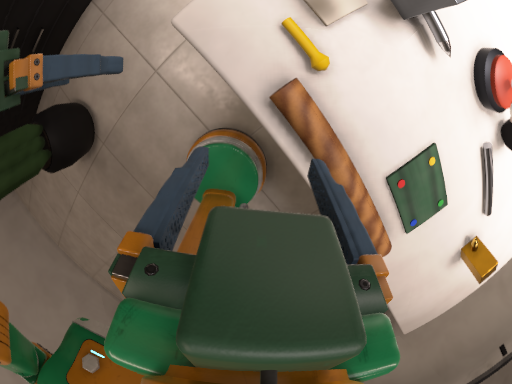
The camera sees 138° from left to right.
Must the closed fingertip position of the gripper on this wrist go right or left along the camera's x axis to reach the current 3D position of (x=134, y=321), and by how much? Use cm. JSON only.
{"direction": "left", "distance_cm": 3.4}

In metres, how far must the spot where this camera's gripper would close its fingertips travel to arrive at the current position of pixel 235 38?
0.193

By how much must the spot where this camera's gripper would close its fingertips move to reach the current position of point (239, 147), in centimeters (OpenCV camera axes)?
(-7.6, -17.3, 75.9)

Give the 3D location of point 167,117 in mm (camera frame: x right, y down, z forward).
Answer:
(-474, -399, 1023)

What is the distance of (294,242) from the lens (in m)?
0.043

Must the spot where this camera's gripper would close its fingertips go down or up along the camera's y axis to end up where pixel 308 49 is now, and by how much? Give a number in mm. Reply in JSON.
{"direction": "up", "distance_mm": 153}

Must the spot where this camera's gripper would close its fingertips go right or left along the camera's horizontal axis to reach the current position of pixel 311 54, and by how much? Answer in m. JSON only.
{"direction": "right", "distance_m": 0.066}

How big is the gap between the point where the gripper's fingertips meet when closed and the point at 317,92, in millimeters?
168

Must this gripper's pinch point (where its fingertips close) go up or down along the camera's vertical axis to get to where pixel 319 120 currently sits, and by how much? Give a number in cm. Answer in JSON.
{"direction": "up", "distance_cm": 6.4}

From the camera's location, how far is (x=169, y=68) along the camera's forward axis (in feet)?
2.928

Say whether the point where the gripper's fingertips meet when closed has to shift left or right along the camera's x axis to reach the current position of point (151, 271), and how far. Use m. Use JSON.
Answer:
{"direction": "left", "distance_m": 0.034}

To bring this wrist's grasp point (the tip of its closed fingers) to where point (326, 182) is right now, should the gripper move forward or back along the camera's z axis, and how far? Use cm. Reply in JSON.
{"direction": "back", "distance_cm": 3.4}

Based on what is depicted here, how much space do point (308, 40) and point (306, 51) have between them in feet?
0.050

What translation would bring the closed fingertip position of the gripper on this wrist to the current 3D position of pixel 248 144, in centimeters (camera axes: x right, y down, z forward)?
(-3.8, -19.6, 80.1)

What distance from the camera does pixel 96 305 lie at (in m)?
1.792

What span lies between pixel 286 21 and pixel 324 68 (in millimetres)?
78

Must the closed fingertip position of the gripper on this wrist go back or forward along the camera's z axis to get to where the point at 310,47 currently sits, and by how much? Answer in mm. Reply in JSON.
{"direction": "forward", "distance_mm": 49}

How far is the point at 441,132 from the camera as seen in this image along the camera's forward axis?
10.36 inches

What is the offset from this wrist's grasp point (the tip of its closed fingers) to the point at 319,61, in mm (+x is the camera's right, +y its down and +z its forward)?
(75, -136, 51)
